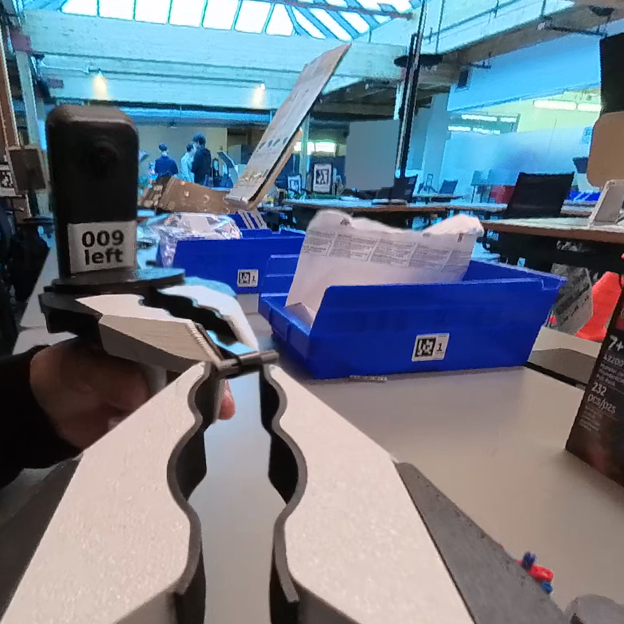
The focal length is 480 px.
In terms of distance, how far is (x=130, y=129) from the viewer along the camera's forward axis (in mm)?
253

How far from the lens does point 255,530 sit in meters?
0.268

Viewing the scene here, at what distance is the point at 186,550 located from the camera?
67 mm

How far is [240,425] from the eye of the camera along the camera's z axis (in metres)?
0.403

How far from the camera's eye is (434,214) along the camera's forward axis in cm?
430.3

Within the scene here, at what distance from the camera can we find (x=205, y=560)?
237 mm

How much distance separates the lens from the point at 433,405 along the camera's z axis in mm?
477

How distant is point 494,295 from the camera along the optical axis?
0.559 m

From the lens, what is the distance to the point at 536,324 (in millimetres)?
596
